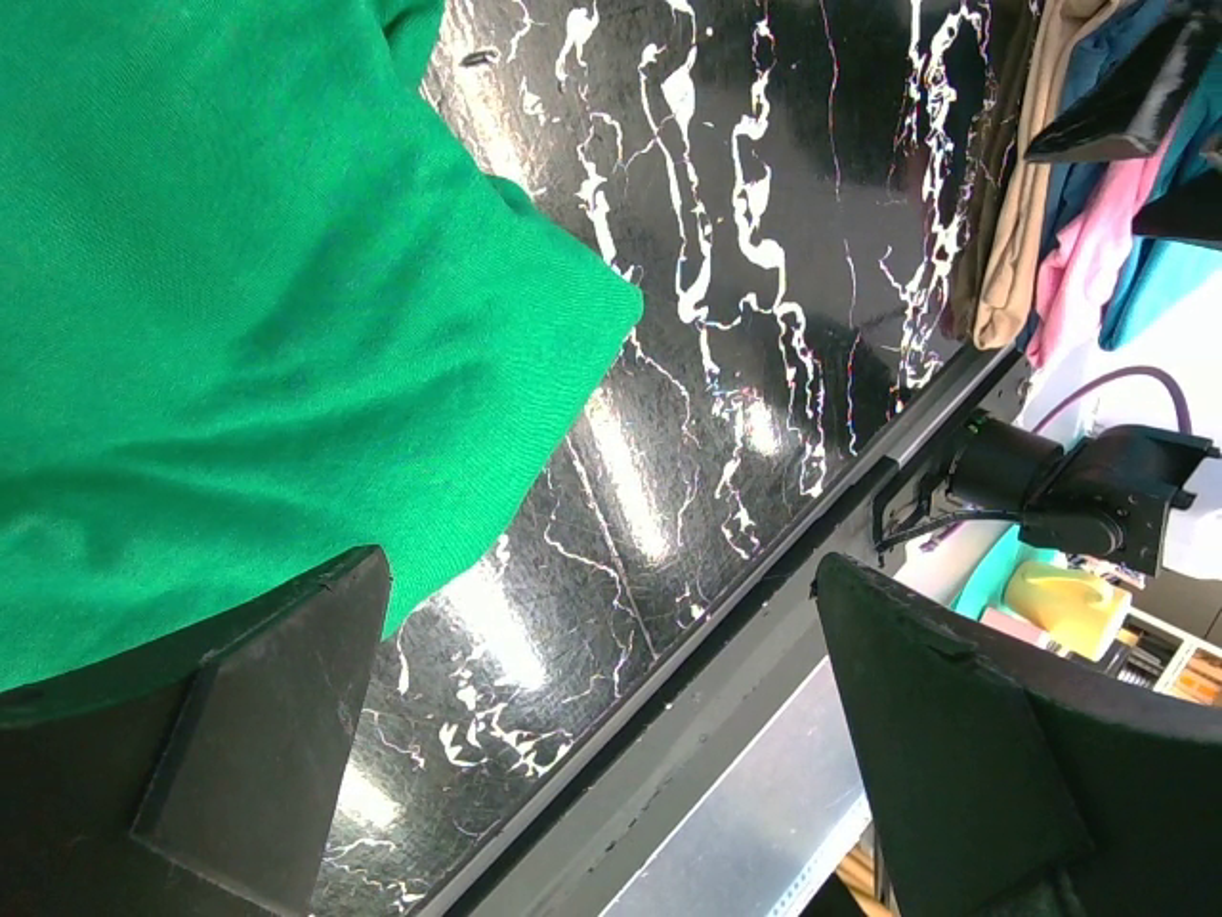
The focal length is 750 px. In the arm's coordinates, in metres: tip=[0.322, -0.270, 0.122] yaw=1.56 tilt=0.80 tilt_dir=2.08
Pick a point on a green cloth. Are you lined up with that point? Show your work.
Green cloth: at (294, 342)
Spot straight below the gripper: (441, 451)
Gap right in the image ≈ -0.028 m
Gap up in the image ≈ 0.033 m
Image right, in the arm's axes = (cos(yaw), sin(yaw)) = (cos(1.56), sin(1.56)) = (0.011, 1.000)
Image up, in the arm's axes = (-sin(yaw), cos(yaw)) = (-1.000, 0.011)
Move = gap right × image right + gap up × image up = -0.028 × (0.011, 1.000) + 0.033 × (-1.000, 0.011) = (-0.033, -0.028) m
New position = tip + move = (0.322, -0.270) + (-0.033, -0.028) = (0.289, -0.298) m
Distance to move = √((-0.033)² + (-0.028)²) = 0.043 m
Lined up (within 0.02 m)? 0.043 ≥ 0.02, so no
